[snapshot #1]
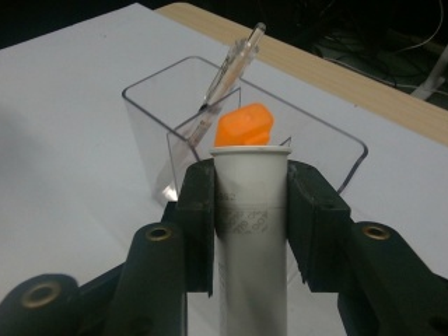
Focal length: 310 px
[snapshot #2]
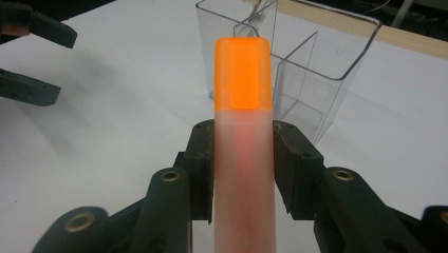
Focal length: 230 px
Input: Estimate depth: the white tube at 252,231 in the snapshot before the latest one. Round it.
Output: Looks like 0.08 meters.
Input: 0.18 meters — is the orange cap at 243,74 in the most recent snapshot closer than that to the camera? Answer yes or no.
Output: yes
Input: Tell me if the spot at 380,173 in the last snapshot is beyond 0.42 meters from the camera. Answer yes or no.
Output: no
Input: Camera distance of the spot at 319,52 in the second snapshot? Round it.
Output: That's 0.20 meters.
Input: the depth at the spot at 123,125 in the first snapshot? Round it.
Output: That's 0.31 meters.
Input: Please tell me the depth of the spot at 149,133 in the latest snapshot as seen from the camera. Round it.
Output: Roughly 0.23 meters from the viewpoint.
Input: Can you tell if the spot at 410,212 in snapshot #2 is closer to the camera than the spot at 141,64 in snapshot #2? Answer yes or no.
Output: yes
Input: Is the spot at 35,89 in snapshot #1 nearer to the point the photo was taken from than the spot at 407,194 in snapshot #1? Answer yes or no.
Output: no
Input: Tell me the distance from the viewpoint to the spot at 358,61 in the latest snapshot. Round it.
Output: About 0.16 meters from the camera.
